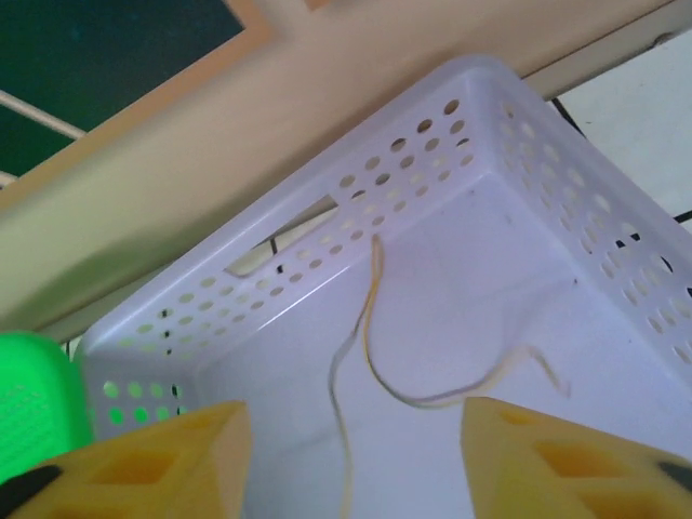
Comparing point <644, 229> with point <165, 347>, the object at greater depth is point <165, 347>.
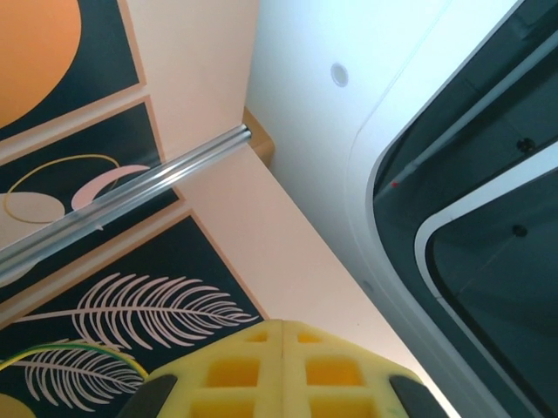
Comparing point <12, 171> with point <299, 47>, the object at greater depth is point <299, 47>.
